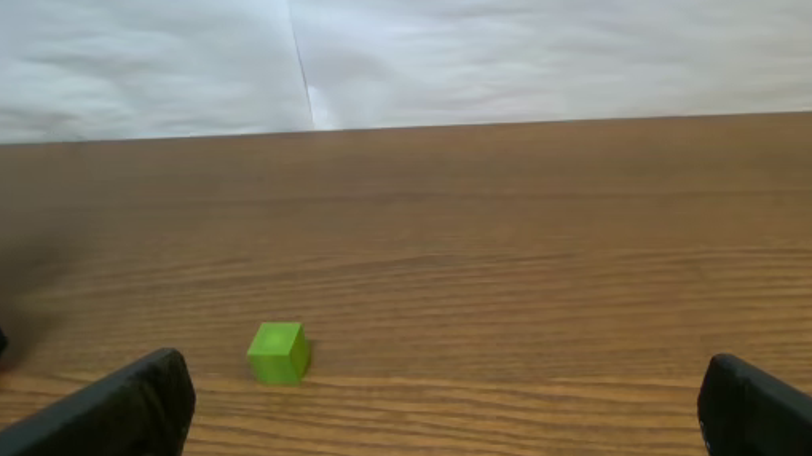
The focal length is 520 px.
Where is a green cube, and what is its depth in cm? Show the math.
Pixel: (279, 349)
Edge pixels: (278, 322), (278, 383)
Apparent size = 383 - 322 = 61 px
Physical size ≈ 3.6 cm
Depth = focal length * physical size / apparent size = 520 * 3.6 / 61 = 30.7 cm
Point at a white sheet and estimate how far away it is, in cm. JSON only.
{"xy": [114, 32], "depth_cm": 61.1}
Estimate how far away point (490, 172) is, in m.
0.529
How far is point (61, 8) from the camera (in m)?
0.600
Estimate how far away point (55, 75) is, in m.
0.647
